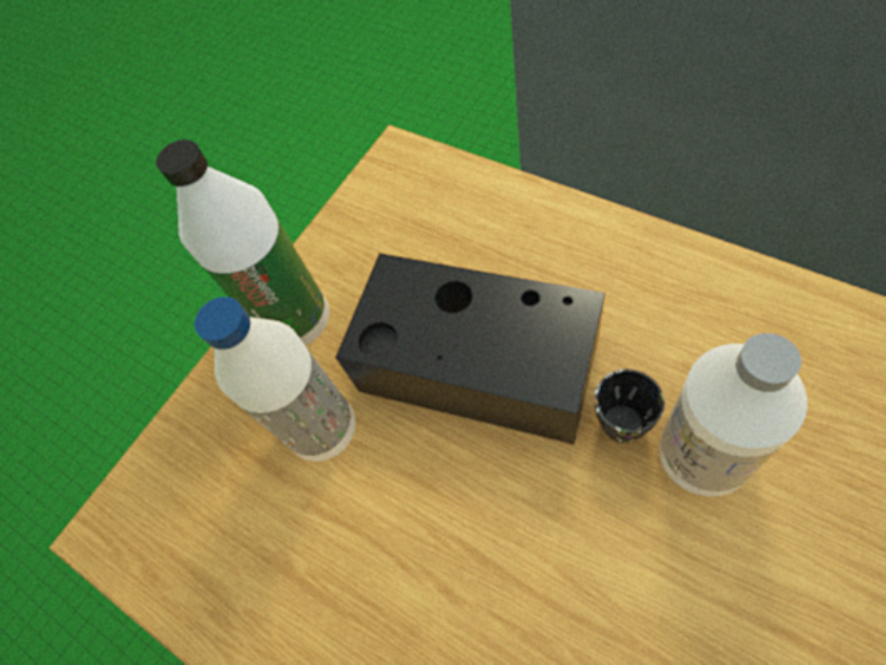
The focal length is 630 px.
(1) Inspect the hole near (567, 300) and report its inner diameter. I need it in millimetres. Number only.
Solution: 9
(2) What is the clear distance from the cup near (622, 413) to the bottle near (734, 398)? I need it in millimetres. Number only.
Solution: 5
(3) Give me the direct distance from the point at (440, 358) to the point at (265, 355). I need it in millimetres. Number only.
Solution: 140
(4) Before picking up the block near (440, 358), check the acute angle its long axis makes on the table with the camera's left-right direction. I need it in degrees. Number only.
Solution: 18
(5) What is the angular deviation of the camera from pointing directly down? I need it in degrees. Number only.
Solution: 29
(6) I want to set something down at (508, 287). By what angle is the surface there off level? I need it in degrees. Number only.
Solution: 0
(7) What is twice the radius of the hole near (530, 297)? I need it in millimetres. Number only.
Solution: 16
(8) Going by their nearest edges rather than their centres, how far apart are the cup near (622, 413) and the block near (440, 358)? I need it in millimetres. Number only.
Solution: 8
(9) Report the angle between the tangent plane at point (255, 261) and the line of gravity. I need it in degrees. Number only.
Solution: 0
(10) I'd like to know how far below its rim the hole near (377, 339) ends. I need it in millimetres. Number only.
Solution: 10
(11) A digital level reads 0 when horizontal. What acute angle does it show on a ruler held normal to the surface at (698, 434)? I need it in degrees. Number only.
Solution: 0
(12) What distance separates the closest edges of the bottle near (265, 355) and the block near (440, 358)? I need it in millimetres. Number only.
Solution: 13
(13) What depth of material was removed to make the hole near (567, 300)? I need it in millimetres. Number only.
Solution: 8
